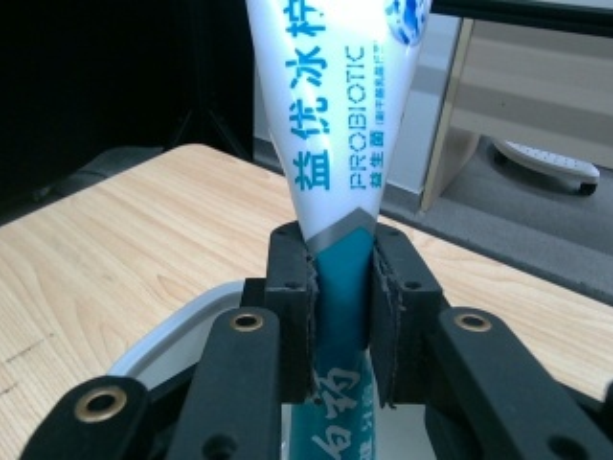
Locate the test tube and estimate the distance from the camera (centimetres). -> I can't spot any test tube.
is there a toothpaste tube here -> yes
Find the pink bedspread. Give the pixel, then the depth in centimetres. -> I don't see a pink bedspread.
